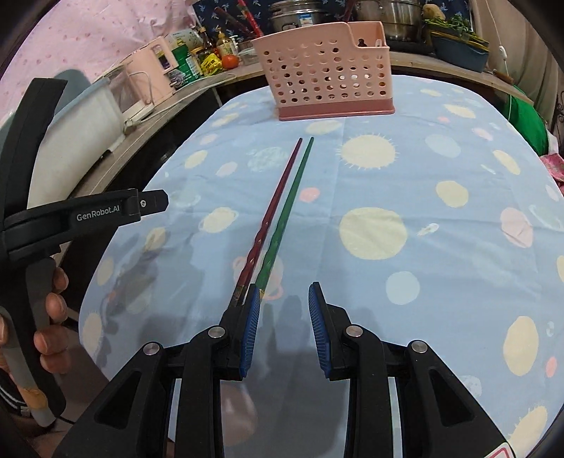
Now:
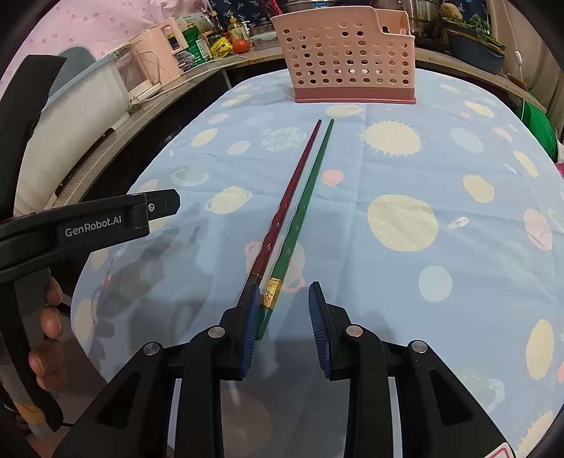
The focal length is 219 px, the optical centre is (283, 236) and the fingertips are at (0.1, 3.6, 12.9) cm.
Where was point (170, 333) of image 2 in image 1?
[168, 340]
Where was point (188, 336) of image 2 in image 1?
[185, 339]
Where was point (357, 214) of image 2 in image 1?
[330, 227]
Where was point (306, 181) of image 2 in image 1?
[286, 199]
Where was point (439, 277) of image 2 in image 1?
[406, 282]
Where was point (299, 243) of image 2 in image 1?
[279, 256]
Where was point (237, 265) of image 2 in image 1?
[225, 279]
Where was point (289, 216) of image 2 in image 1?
[270, 233]
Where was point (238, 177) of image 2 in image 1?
[226, 198]
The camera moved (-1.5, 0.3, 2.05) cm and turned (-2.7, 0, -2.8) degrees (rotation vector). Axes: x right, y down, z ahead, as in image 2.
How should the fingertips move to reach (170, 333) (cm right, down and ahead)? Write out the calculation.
In image 1: (168, 340)
Lens distortion: too large to triangulate
Estimated depth ≈ 13.3 cm
Right of the camera ≈ -8.3 cm
Down from the camera ≈ 7.0 cm
From the fingertips = (right, down, depth) − fingertips = (-8.3, 7.0, 13.3) − (0.1, 3.6, 12.9) = (-8.4, 3.4, 0.4) cm
If I closed now, would that point be between the fingertips? no
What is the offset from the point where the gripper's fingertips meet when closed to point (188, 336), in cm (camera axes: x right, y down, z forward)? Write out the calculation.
In image 1: (185, 339)
Lens distortion: too large to triangulate
Estimated depth ≈ 12.9 cm
Right of the camera ≈ -6.6 cm
Down from the camera ≈ 6.9 cm
From the fingertips = (right, down, depth) − fingertips = (-6.6, 6.9, 12.9) − (0.1, 3.6, 12.9) = (-6.7, 3.3, 0.0) cm
If I closed now, would that point be between the fingertips? no
